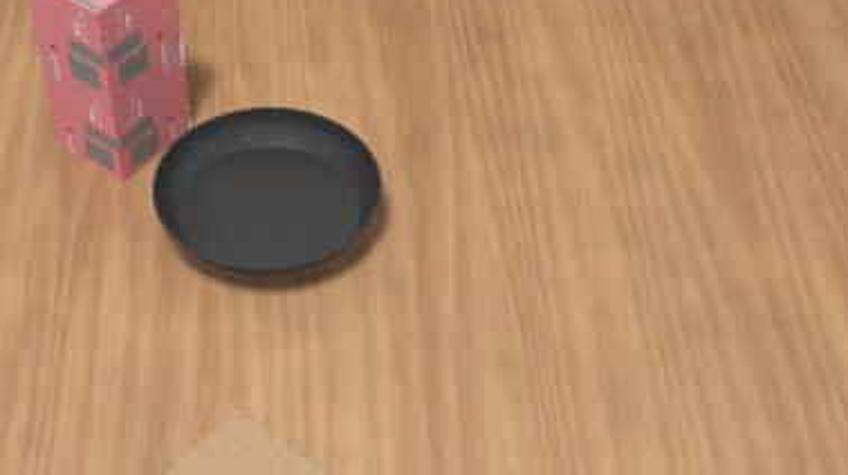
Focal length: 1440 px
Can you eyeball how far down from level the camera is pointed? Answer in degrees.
about 47 degrees
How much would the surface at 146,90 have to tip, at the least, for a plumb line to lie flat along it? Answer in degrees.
about 0 degrees
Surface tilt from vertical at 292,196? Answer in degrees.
about 90 degrees
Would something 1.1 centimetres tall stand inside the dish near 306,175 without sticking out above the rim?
yes
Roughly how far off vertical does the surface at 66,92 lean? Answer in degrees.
about 0 degrees
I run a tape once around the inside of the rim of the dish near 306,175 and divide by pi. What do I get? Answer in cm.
about 13.1 centimetres
